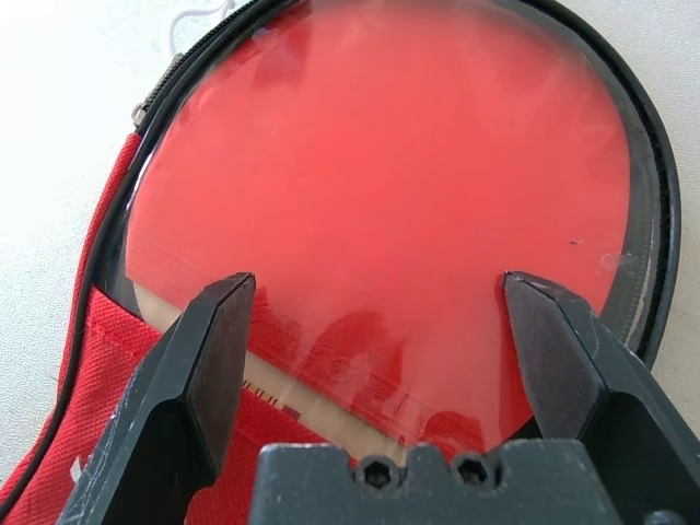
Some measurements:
Question: The surface at 548,269 is how far from the camera (cm)?
Answer: 12.6

Question: The surface at 370,218 is how far from the camera (cm)?
Answer: 13.4

Question: The surface at 543,32 is how far from the camera (cm)?
Answer: 15.1

Question: The surface at 415,255 is how far from the camera (cm)?
Answer: 13.0

Question: The surface at 32,335 is how far from the camera (cm)?
Answer: 15.0

Question: The surface at 194,67 is how far from the camera (cm)?
Answer: 15.1

Question: Taking depth into account, what's the distance between the surface at 307,432 and the surface at 194,67 (cm)?
Answer: 12.8

Question: How far is the surface at 307,432 from where the picture was taken (cm)?
Answer: 12.1

